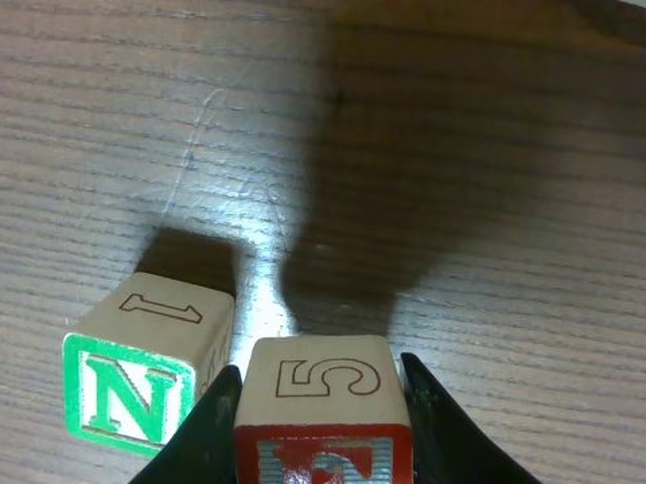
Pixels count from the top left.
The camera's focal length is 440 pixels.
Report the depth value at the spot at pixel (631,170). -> Roughly 0.098 m from the viewpoint.
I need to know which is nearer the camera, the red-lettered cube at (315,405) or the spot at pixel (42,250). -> The red-lettered cube at (315,405) is closest.
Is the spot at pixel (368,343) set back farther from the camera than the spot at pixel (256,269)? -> No.
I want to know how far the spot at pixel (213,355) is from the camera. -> The camera is 0.104 m from the spot at pixel (213,355).
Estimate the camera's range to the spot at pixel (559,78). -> Somewhere near 0.092 m.
